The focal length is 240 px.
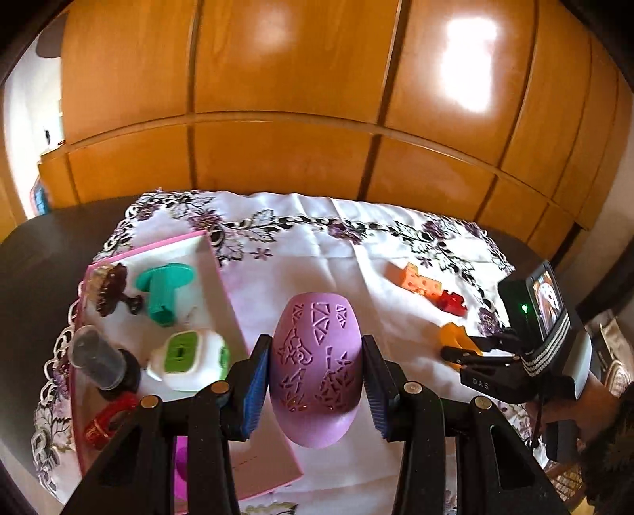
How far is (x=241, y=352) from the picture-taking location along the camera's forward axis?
0.212 metres

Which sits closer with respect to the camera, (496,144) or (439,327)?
(439,327)

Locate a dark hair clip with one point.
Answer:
(113,288)

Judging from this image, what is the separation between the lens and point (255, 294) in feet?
0.904

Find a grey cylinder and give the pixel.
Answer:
(97, 356)

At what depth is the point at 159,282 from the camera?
21.9 centimetres

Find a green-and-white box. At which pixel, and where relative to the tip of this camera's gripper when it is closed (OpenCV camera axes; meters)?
(186, 358), offset (-0.097, 0.026, 0.027)

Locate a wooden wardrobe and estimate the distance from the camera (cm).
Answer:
(317,99), 37.3 cm

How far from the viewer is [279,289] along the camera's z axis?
28.6cm

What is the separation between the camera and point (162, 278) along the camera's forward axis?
0.730ft

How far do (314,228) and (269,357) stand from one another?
0.310 metres

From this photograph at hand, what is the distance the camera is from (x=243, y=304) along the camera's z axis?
262 millimetres

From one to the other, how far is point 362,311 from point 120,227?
429 mm

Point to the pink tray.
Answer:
[222,277]

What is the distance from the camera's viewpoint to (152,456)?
0.040 metres

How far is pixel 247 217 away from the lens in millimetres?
385

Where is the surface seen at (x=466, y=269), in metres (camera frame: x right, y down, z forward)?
(0.282, -0.014, 0.392)

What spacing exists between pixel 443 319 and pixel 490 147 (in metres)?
0.511

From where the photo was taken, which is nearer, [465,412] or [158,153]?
[465,412]

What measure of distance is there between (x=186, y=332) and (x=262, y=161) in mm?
399

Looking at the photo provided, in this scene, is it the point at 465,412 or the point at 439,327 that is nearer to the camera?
the point at 465,412

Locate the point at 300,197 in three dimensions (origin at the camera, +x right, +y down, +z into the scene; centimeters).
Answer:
(-2.9, -15.9, 46.6)
